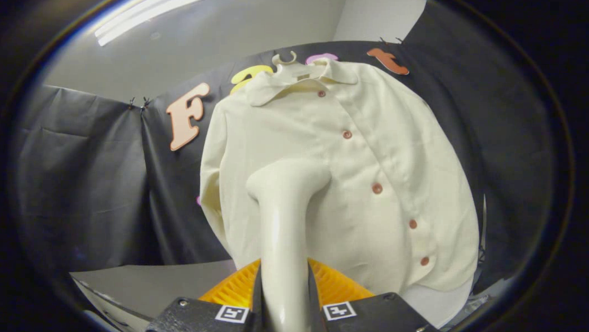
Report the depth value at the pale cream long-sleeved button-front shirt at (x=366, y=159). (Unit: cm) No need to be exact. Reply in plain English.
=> Looking through the camera, the pale cream long-sleeved button-front shirt at (x=366, y=159) is about 26 cm away.
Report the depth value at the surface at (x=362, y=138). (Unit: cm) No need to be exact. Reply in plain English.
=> Looking through the camera, the surface at (x=362, y=138) is about 27 cm away.
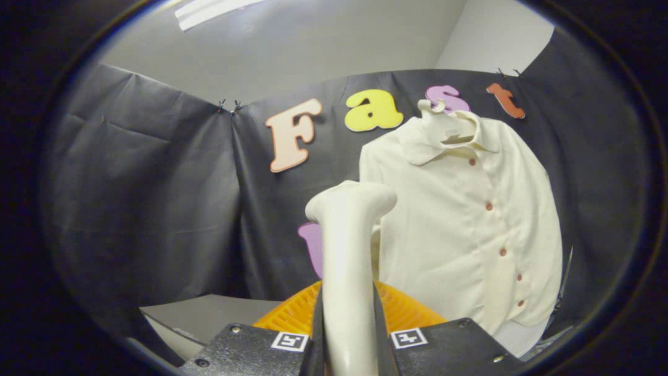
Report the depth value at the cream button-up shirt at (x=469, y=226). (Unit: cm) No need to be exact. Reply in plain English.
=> Looking through the camera, the cream button-up shirt at (x=469, y=226) is about 28 cm away.
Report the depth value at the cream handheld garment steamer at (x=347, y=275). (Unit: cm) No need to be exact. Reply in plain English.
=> Looking through the camera, the cream handheld garment steamer at (x=347, y=275) is about 11 cm away.
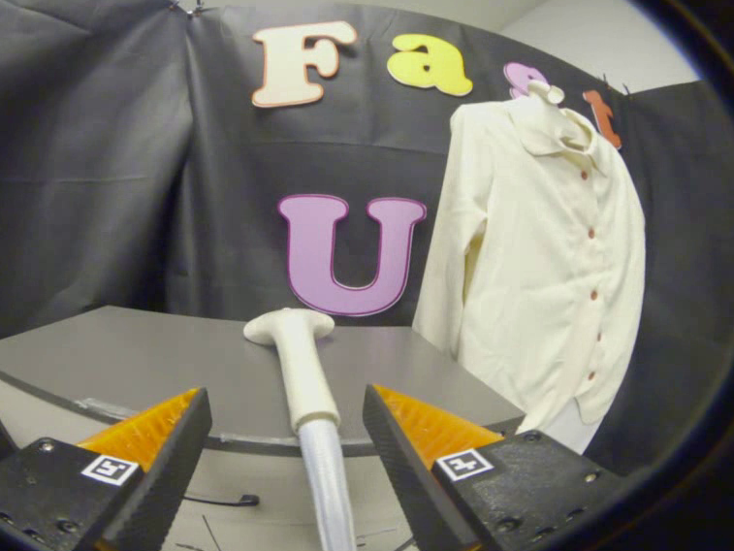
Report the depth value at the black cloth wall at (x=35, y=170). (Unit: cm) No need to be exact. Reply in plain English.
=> Looking through the camera, the black cloth wall at (x=35, y=170) is about 26 cm away.
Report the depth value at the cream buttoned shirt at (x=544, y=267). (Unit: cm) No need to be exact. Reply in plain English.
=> Looking through the camera, the cream buttoned shirt at (x=544, y=267) is about 37 cm away.
